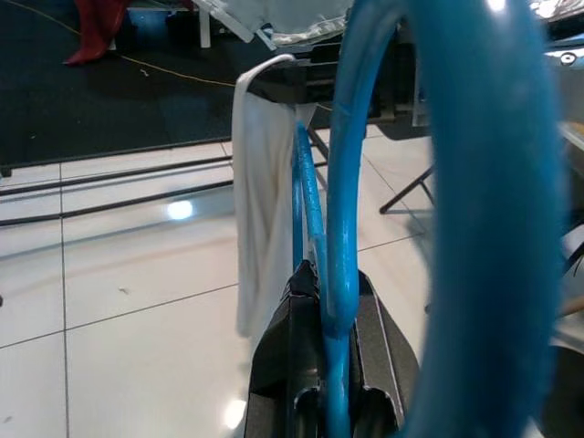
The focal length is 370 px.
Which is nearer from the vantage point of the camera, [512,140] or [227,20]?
[512,140]

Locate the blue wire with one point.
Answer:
(328, 300)

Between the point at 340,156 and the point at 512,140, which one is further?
the point at 340,156

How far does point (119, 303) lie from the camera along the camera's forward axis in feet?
2.815

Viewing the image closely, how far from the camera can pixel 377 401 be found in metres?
0.062

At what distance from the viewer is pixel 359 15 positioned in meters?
0.060

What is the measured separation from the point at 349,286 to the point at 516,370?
2.7 cm

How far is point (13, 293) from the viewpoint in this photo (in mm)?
830

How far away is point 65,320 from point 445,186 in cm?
95.9

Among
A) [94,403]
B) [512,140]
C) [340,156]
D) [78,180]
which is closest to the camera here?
[512,140]

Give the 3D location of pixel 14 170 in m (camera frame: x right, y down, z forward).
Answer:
(-0.811, -0.138, 1.055)

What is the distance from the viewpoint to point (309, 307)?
75mm

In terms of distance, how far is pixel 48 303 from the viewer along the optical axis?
0.830m

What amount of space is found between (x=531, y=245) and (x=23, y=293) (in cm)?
103.5

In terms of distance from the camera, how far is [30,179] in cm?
104.1

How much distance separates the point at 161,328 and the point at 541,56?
0.907 m

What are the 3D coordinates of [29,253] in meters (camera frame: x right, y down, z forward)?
(-0.651, 0.085, 0.895)

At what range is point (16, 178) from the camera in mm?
1035
